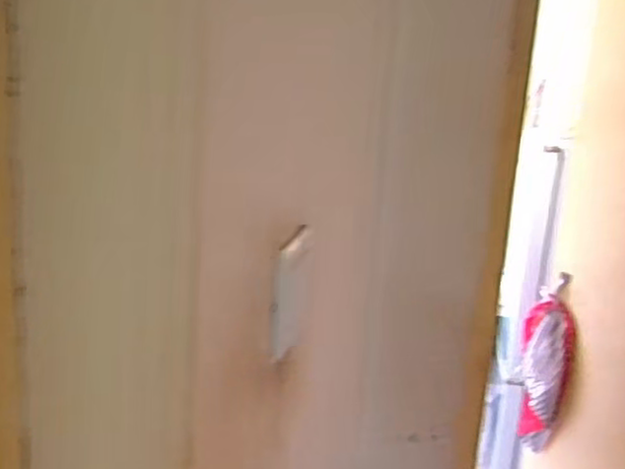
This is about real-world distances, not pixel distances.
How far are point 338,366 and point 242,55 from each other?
2.014 feet

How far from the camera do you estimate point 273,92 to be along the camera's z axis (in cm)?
132.0

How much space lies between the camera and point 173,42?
1.318m

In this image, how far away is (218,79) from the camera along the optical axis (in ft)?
4.379

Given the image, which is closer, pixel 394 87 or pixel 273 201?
pixel 394 87

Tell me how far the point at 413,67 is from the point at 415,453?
0.719m

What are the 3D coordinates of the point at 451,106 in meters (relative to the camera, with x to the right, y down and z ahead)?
(0.243, -0.222, 1.203)

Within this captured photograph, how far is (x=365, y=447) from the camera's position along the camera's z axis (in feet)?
4.224

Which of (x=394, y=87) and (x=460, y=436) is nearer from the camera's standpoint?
(x=394, y=87)

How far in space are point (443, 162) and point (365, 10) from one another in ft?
0.975

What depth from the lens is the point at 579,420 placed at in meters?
2.146

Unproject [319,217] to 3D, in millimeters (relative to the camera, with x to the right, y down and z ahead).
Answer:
(14, -32, 1288)

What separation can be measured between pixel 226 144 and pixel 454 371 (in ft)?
2.040

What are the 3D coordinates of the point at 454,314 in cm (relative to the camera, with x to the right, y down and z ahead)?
(26.5, 15.0, 128.7)

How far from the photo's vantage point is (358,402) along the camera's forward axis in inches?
50.22

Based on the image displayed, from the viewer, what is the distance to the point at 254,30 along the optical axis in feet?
4.281

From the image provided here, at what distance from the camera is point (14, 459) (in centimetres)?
38.1

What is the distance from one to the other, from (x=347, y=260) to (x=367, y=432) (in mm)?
325

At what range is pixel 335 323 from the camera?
1269 mm

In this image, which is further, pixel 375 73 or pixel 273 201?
pixel 273 201

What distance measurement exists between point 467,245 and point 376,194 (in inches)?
7.58
